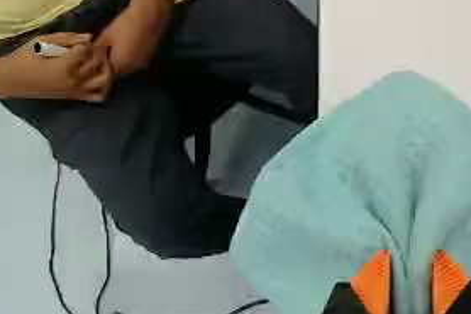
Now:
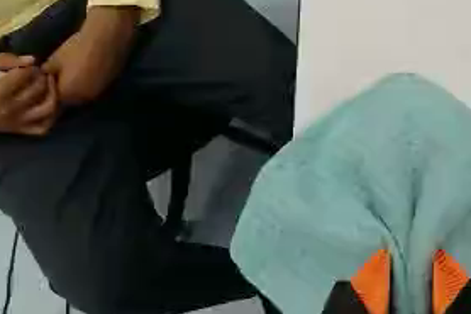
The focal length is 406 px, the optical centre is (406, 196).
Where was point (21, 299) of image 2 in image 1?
[67, 249]
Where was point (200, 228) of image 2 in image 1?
[221, 185]
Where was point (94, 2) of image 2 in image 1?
out of view
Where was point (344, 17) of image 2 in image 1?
[355, 4]
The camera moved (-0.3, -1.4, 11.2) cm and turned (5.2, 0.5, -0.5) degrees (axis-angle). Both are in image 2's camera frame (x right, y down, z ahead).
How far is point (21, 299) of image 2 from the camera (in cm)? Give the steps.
In image 1: (67, 249)
Lens distortion: too large to triangulate
Depth ≈ 111.3 cm
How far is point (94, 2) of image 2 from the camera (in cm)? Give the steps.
In image 1: out of view, so can't triangulate
Depth ≈ 54.6 cm
